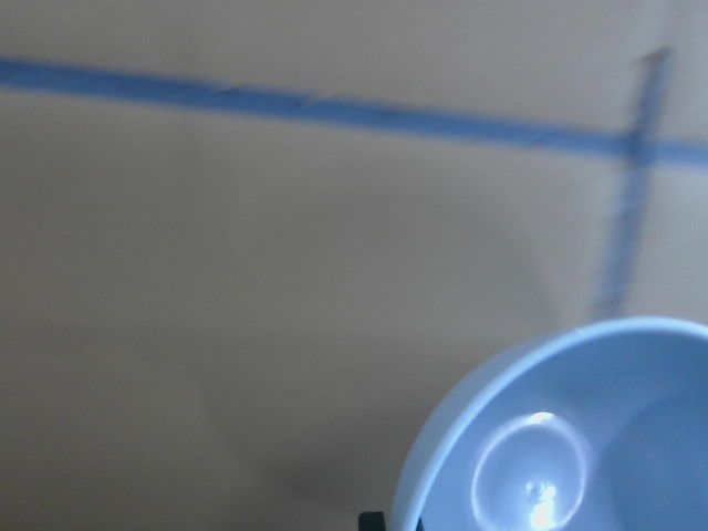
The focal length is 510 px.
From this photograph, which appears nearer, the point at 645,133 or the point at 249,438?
the point at 249,438

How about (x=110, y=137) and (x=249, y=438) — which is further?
(x=249, y=438)

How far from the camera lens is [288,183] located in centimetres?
19.7

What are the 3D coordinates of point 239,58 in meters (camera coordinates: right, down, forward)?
(-0.042, -0.077, 0.188)

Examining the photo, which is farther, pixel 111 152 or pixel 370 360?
pixel 370 360

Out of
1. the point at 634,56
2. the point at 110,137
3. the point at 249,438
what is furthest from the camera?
the point at 634,56

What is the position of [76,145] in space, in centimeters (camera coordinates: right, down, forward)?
(-9.5, -4.2, 17.6)

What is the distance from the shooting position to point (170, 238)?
187mm

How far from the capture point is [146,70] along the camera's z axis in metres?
0.180

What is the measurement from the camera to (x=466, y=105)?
0.702 ft

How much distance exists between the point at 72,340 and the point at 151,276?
0.035 metres

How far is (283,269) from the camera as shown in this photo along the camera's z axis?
0.200 metres

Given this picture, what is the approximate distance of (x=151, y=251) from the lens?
0.186 m

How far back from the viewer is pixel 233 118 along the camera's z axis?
189mm

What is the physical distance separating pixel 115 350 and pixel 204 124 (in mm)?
88

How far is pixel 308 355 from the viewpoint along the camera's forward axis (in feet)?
0.675

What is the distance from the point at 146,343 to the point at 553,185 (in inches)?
7.15

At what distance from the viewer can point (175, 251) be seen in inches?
7.41

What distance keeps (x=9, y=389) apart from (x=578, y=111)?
0.825 ft

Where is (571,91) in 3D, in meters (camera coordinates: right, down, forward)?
(0.096, -0.078, 0.227)

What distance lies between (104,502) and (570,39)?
26.6 cm

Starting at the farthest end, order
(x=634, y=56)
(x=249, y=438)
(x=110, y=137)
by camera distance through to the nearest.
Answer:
(x=634, y=56) > (x=249, y=438) > (x=110, y=137)

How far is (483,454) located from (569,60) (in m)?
0.170
